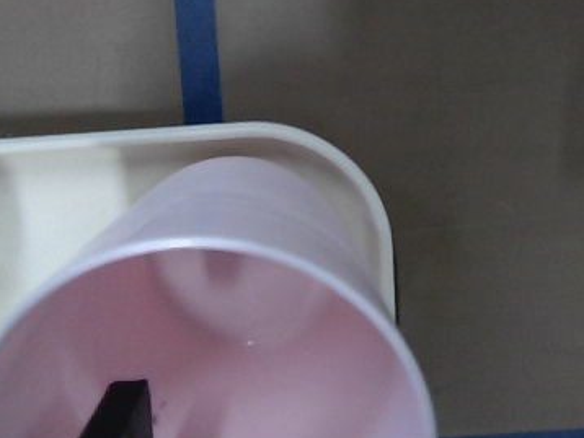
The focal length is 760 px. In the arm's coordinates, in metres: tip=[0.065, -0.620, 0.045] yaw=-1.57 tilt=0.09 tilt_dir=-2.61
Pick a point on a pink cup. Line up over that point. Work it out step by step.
Pink cup: at (214, 367)
Where the gripper would land: (389, 394)
Offset right in the image ≈ -0.041 m
Offset up in the image ≈ -0.011 m (as if seen from straight overhead; perspective puts the point's pixel above the landing spot)
Image right, in the arm's axes = (cos(yaw), sin(yaw)) = (cos(-1.57), sin(-1.57)) = (0.001, -1.000)
Image up, in the arm's axes = (-sin(yaw), cos(yaw)) = (1.000, 0.001)
Move = offset right × image right + offset up × image up = -0.041 × (0.001, -1.000) + (-0.011) × (1.000, 0.001) = (-0.011, 0.041) m
Target = tip + move = (0.065, -0.620) + (-0.011, 0.041) = (0.054, -0.579) m
Distance to move = √((-0.011)² + 0.041²) = 0.042 m
Lined up before moving (within 0.02 m)? 0.042 ≥ 0.02, so no
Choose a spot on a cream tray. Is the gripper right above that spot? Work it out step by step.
Cream tray: at (312, 157)
Where the gripper would land: (389, 394)
Offset right in the image ≈ -0.015 m
Offset up in the image ≈ 0.042 m
Image right, in the arm's axes = (cos(yaw), sin(yaw)) = (cos(-1.57), sin(-1.57)) = (0.001, -1.000)
Image up, in the arm's axes = (-sin(yaw), cos(yaw)) = (1.000, 0.001)
Move = offset right × image right + offset up × image up = -0.015 × (0.001, -1.000) + 0.042 × (1.000, 0.001) = (0.042, 0.015) m
Target = tip + move = (0.065, -0.620) + (0.042, 0.015) = (0.107, -0.605) m
Distance to move = √(0.042² + 0.015²) = 0.045 m
Lined up (within 0.02 m)? 0.045 ≥ 0.02, so no
